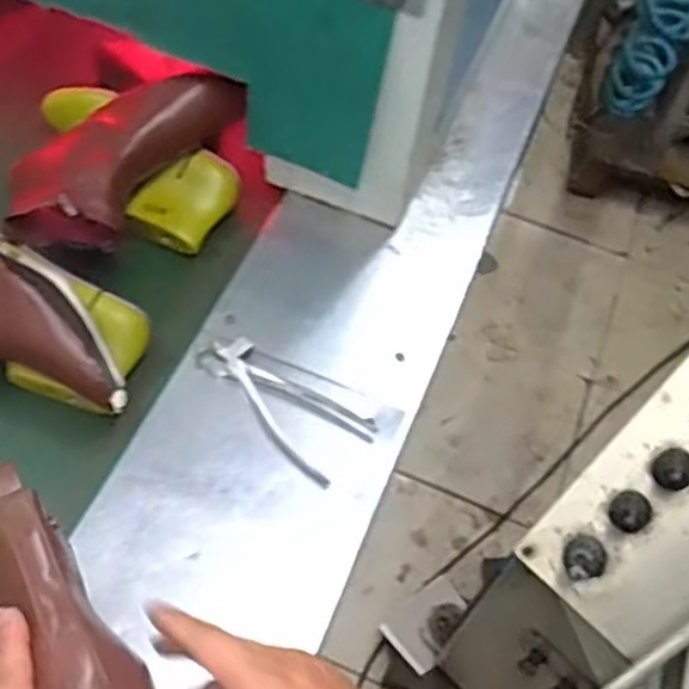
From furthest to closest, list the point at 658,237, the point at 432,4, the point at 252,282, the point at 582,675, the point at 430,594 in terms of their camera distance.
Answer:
the point at 658,237 → the point at 430,594 → the point at 582,675 → the point at 252,282 → the point at 432,4

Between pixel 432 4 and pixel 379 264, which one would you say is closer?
pixel 432 4

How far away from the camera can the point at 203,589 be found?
72.0 centimetres

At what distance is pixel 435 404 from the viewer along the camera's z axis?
195.3cm

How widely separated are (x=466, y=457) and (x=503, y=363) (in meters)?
0.312

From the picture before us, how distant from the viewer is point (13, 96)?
4.002 feet

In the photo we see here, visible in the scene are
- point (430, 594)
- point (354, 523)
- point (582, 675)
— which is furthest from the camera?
point (430, 594)

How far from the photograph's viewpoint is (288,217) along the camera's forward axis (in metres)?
1.054

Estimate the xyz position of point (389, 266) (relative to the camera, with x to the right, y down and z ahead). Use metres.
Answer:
(0.053, -0.091, 1.019)

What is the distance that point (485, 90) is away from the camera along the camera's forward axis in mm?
1314

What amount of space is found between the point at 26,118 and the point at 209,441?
2.037 feet

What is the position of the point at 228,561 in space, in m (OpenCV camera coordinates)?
(-0.102, 0.192, 0.733)

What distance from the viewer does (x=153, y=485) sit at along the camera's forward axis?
2.527 feet

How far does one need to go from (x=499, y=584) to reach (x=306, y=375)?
48.4cm

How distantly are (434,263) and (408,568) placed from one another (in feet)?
2.655

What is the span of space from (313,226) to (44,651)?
28.22 inches

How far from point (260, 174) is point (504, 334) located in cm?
118.1

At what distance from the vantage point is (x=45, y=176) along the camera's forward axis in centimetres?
95.6

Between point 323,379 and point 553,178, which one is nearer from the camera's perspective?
point 323,379

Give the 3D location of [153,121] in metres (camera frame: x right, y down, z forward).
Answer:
(-0.220, -0.255, 0.983)

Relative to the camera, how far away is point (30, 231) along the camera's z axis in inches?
36.73

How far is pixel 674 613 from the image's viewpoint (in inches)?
35.36

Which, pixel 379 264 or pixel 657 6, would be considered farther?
pixel 657 6
